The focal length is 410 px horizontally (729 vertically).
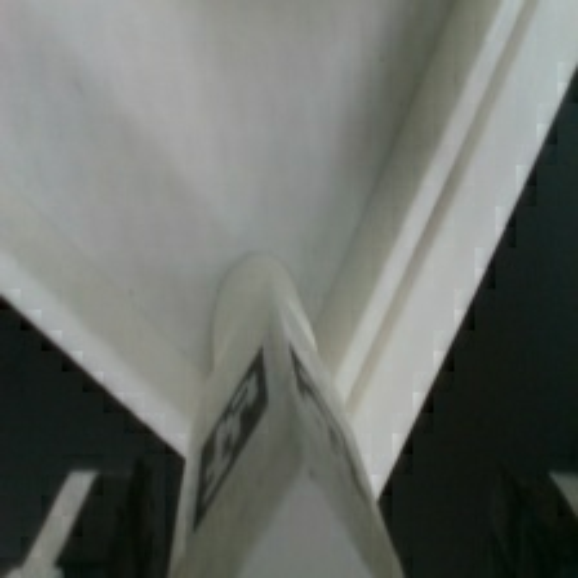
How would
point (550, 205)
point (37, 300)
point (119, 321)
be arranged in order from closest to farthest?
point (37, 300), point (119, 321), point (550, 205)

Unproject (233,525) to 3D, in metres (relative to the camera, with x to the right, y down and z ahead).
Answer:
(-0.009, 0.021, 0.064)

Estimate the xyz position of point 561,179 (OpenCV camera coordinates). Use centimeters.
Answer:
(11.5, -2.5, 17.5)

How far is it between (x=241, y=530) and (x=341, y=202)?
0.10 m

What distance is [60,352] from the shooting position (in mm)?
140

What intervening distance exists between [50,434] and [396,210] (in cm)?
12.8

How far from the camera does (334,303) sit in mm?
153

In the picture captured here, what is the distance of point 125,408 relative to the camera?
149 mm

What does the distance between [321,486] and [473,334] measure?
143mm

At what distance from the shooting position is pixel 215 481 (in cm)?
7.8

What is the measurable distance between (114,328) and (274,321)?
0.06m

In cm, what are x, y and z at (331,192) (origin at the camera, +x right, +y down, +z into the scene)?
(1.4, -1.9, 15.2)

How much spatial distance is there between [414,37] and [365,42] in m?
0.02

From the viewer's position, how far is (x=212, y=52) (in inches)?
5.28

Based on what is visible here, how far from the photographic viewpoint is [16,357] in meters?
0.14

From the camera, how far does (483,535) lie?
203 millimetres

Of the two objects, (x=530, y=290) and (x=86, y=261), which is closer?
(x=86, y=261)

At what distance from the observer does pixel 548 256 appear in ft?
0.59

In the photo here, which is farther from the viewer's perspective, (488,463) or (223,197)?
(488,463)

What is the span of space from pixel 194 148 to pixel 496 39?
98 mm

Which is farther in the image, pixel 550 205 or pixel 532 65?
pixel 550 205

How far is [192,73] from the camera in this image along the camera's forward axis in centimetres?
13.4

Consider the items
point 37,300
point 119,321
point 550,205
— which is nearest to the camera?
point 37,300
